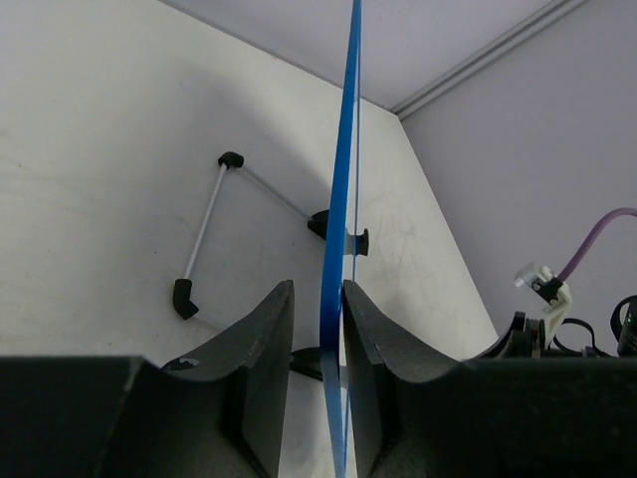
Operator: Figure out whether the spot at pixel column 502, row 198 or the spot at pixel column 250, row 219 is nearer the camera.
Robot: The spot at pixel column 250, row 219.
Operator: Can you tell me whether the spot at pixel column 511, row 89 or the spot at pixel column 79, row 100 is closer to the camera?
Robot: The spot at pixel column 79, row 100.
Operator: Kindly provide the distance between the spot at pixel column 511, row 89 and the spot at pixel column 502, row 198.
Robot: Approx. 0.211 m.
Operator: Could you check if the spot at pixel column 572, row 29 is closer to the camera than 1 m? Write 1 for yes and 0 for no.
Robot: 1
